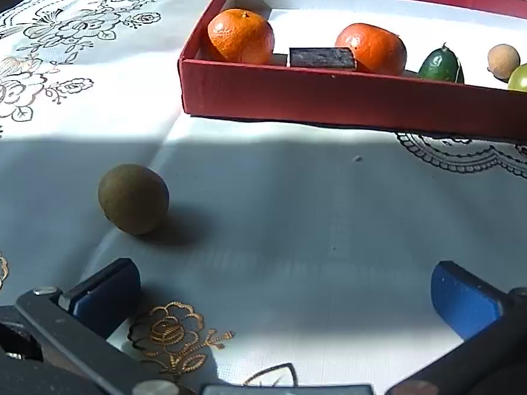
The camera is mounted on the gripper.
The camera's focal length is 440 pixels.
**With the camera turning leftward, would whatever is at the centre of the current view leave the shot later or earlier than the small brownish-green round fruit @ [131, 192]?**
earlier

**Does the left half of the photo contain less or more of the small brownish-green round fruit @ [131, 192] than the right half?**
more

